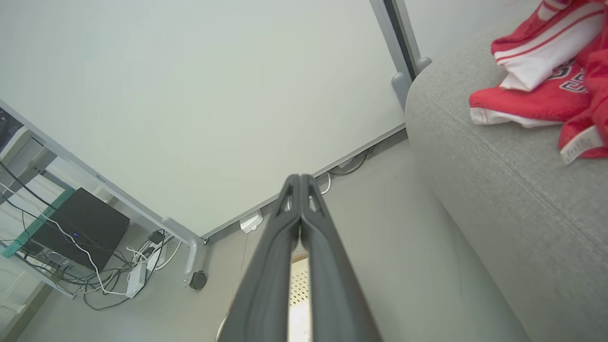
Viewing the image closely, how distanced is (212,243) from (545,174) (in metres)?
1.09

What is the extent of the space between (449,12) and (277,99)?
1.649 ft

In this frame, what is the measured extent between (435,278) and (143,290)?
1240mm

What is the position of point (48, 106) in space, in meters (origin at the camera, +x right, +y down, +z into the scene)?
(-0.710, -0.173, 0.608)

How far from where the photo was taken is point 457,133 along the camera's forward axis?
285 mm

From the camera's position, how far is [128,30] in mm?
532

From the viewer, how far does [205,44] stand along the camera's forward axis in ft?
1.86

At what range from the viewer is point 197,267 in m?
0.96

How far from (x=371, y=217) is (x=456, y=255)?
0.23 metres

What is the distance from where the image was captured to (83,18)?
0.51m

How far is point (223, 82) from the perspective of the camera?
623 mm

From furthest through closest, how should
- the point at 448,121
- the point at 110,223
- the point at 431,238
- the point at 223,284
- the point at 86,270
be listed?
the point at 110,223, the point at 86,270, the point at 223,284, the point at 431,238, the point at 448,121

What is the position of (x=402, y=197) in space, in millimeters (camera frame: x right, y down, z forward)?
(286, 82, 658)

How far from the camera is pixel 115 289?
1211 millimetres

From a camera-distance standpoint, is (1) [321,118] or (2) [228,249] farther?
(2) [228,249]

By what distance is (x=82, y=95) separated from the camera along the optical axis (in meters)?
0.60

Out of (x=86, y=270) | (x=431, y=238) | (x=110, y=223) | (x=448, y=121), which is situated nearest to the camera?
(x=448, y=121)

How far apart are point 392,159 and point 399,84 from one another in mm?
242

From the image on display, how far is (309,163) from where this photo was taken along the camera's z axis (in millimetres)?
804

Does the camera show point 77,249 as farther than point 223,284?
Yes

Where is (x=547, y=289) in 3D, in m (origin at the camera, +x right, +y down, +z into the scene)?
(0.206, 0.102, 0.180)

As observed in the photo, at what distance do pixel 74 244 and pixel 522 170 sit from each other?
204.0 centimetres

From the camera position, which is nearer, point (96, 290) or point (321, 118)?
point (321, 118)
